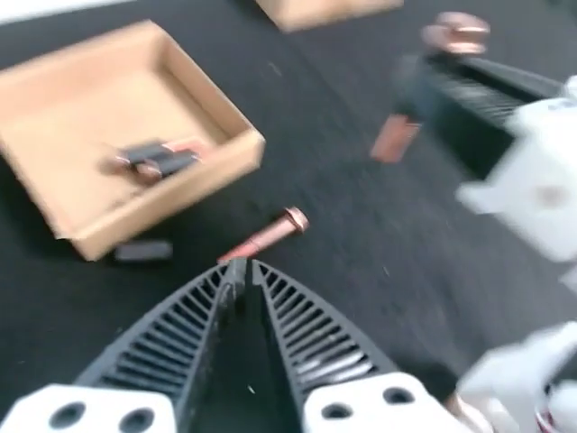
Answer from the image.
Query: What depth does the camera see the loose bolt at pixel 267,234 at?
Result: 13 in
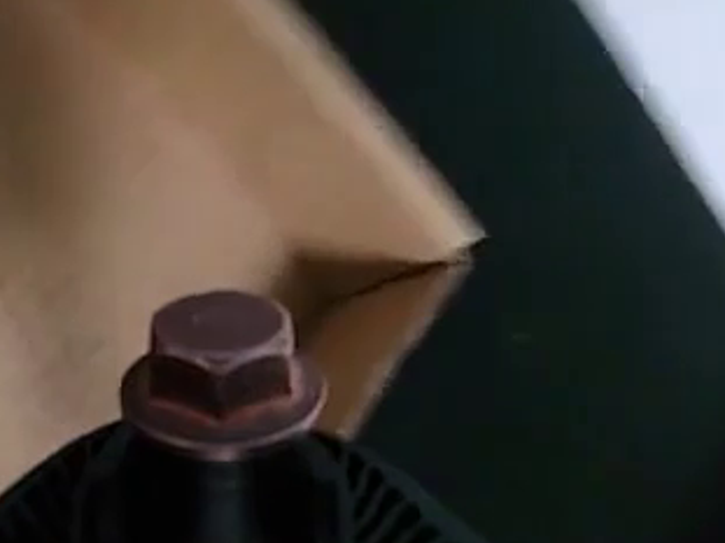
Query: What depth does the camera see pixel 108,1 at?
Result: 8 in
